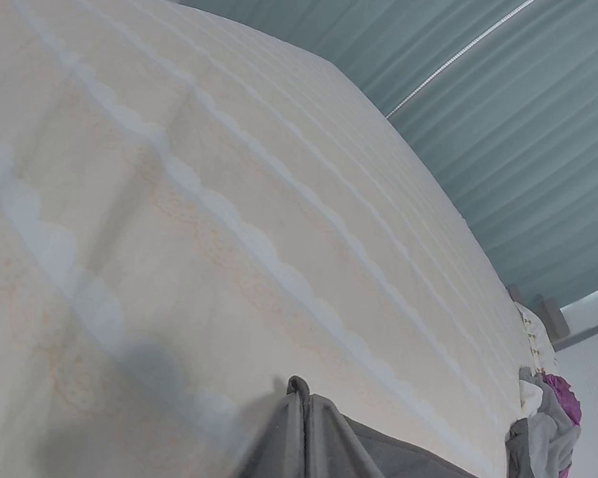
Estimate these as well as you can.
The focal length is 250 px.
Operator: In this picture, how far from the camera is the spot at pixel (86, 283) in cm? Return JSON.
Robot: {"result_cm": 7.2}
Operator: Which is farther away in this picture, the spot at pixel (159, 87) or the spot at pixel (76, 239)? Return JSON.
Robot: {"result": "spot at pixel (159, 87)"}
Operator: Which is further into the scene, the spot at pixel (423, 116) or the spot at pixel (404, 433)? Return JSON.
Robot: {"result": "spot at pixel (423, 116)"}
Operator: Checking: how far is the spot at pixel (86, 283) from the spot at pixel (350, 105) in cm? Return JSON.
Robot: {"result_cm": 66.8}
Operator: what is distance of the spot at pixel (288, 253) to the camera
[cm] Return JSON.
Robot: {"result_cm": 14.8}
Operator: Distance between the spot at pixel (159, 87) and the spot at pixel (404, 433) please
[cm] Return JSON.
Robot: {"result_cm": 29.4}
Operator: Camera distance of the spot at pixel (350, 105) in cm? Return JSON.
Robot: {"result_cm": 59.9}
